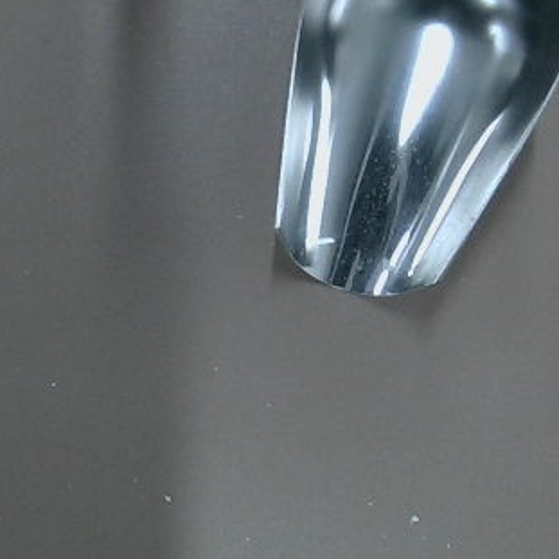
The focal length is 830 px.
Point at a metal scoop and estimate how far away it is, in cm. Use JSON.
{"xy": [425, 117], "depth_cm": 31.5}
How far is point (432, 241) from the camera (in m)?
0.32
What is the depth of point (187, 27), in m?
0.34
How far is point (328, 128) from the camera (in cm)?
31.7
